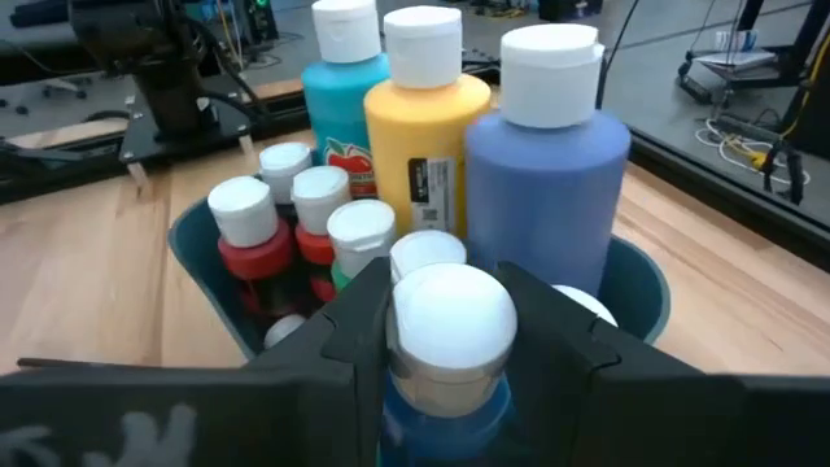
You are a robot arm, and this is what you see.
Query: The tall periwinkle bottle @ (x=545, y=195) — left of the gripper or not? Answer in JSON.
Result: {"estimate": false}
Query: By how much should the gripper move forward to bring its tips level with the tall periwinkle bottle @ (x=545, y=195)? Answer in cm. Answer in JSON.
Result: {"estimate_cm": 1.5}
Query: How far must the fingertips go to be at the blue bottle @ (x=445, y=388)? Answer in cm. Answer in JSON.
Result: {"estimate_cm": 2.9}
